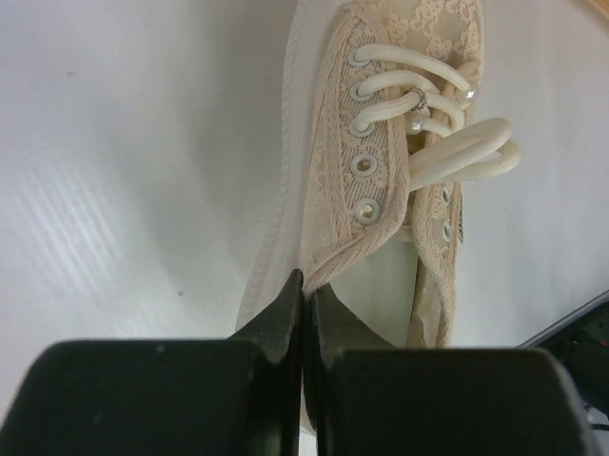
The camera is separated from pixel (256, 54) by 0.218 meters.
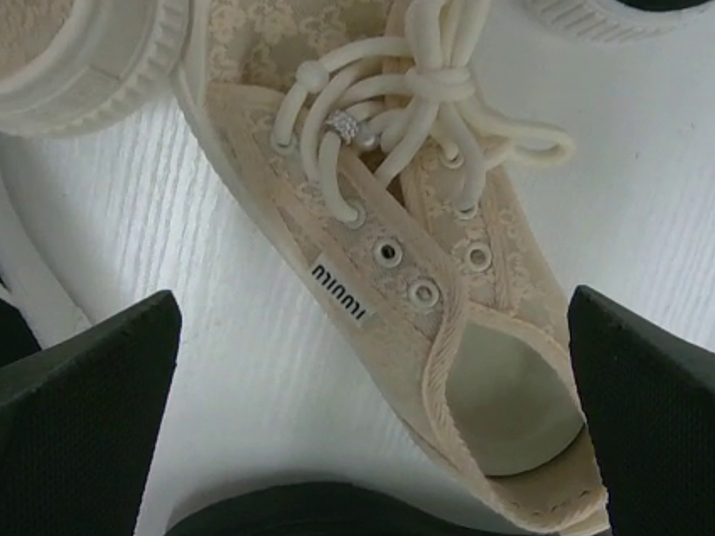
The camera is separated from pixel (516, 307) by 0.202 meters.
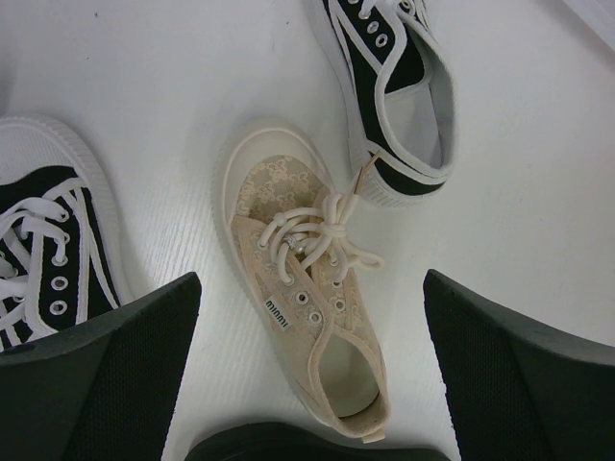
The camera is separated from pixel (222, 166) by 0.290 meters.
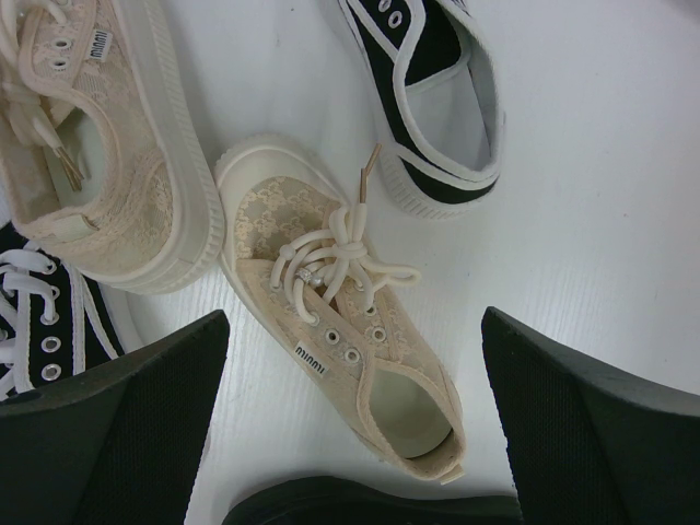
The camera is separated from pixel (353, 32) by 0.257 meters.
